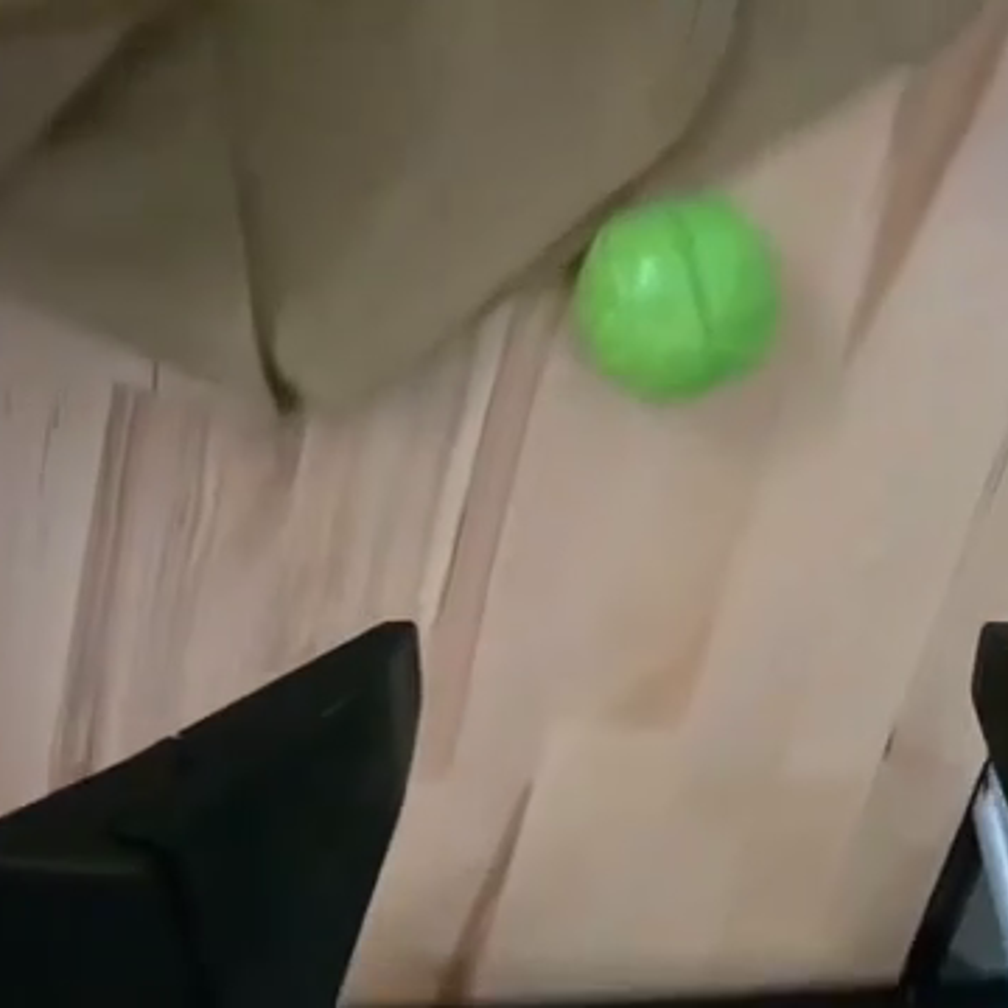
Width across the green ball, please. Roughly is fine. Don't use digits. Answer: Fifty-one millimetres.
